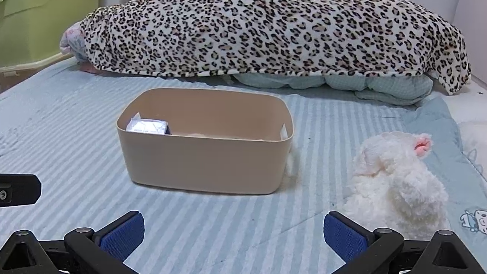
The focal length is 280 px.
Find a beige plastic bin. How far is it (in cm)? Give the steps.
Position in the image: (207, 163)
Edge pixels: (117, 132), (290, 147)
Size in the image = √((290 - 117)² + (147 - 132)²) = 174 px
Physical size ≈ 28.2 cm
Distance = focal length · physical size / size in the image = 280 · 28.2 / 174 = 45.4 cm
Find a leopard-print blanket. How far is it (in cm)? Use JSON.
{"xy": [270, 20], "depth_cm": 80.6}
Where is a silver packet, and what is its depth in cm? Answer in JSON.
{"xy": [147, 126], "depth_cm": 43.9}
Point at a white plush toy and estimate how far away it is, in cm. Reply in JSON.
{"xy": [396, 186], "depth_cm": 33.0}
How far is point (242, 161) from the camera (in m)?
0.446
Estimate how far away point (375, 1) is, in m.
0.735
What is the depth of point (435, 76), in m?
0.777
